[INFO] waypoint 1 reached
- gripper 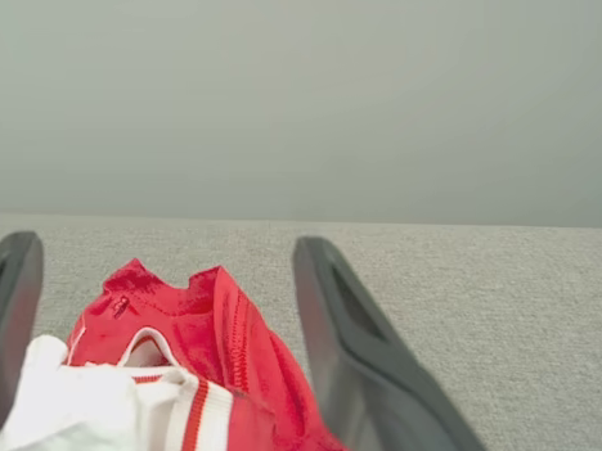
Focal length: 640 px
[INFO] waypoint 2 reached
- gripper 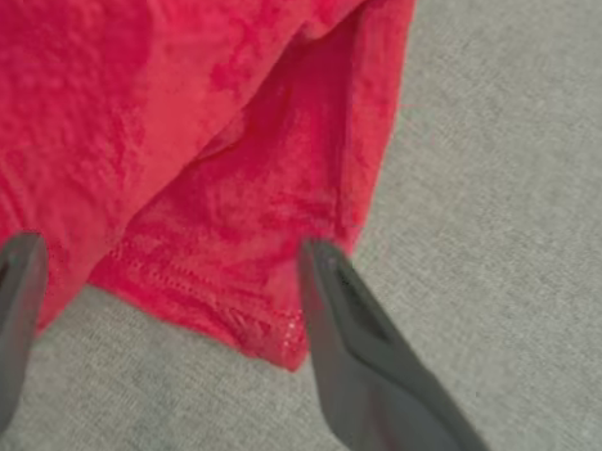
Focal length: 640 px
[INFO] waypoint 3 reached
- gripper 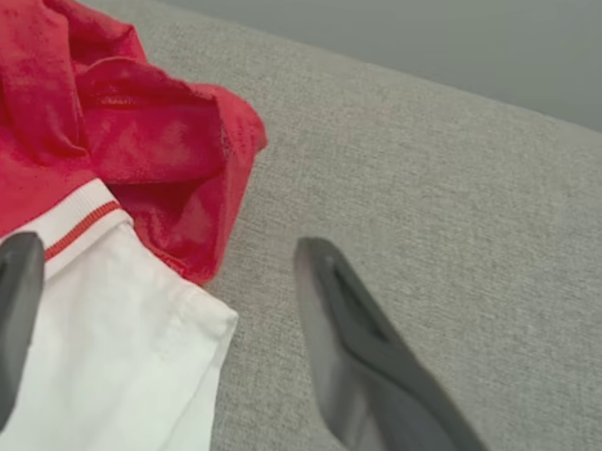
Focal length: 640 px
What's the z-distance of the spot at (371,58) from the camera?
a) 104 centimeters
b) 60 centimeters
b
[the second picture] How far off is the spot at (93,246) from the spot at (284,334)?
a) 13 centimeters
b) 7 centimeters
b
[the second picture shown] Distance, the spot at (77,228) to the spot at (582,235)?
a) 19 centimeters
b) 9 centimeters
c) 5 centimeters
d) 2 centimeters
a
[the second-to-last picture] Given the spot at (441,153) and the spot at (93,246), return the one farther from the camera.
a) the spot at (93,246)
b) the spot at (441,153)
b
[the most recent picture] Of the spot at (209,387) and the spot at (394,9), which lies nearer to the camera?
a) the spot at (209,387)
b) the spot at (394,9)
a
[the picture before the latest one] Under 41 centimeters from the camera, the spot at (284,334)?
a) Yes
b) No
a
